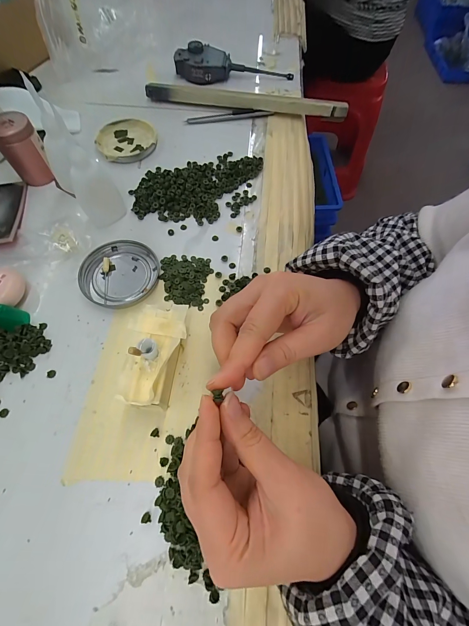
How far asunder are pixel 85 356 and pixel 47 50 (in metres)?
0.510

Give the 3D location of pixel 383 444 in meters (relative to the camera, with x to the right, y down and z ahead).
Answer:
(0.121, 0.107, 0.232)

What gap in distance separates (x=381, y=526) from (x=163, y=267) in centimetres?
27.4

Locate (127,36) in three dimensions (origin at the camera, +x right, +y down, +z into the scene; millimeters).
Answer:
(-181, -470, 484)

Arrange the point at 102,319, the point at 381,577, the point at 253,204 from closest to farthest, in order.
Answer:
1. the point at 381,577
2. the point at 102,319
3. the point at 253,204

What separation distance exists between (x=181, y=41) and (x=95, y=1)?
1.753ft

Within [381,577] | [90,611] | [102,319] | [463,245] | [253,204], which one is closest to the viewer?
[381,577]

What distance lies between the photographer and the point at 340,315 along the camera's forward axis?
20.7 cm

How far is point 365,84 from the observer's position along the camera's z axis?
107.4 centimetres

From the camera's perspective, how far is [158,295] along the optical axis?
292 mm

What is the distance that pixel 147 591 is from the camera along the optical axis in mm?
194

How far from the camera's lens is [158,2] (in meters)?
0.771

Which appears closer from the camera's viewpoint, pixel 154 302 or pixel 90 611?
pixel 90 611

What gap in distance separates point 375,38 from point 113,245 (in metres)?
1.190

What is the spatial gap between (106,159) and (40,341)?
0.251 meters

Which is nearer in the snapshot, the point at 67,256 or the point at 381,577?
the point at 381,577

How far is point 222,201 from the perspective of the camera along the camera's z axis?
0.348m

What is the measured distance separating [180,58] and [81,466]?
565 mm

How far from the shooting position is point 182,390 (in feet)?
0.828

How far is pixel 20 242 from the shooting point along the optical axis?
31.2 centimetres

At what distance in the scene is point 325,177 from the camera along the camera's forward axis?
0.956 meters

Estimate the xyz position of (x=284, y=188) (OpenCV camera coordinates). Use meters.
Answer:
(0.063, -0.156, 0.358)
